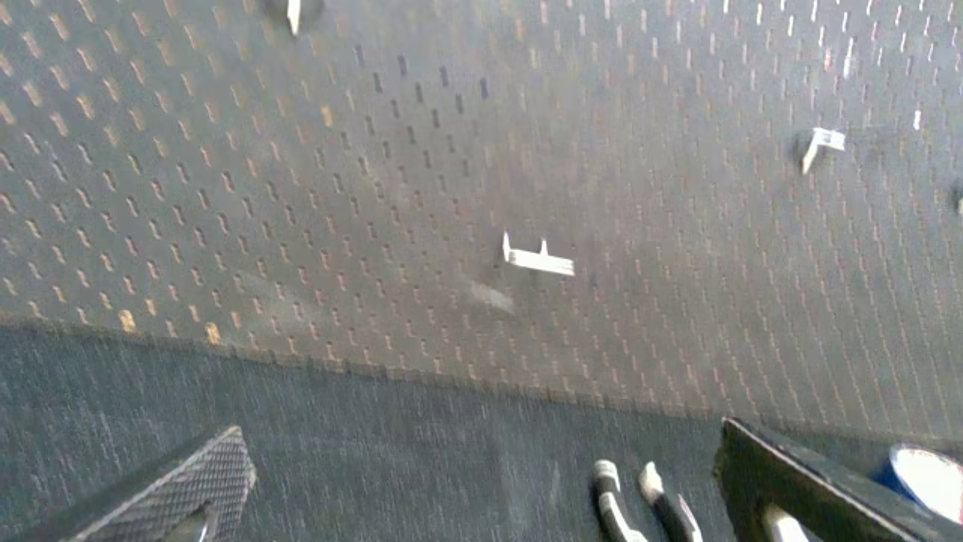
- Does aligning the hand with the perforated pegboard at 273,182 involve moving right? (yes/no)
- no
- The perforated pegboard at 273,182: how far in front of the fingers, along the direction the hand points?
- 217 mm
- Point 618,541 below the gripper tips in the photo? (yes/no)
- yes
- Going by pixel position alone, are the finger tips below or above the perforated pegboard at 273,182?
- below
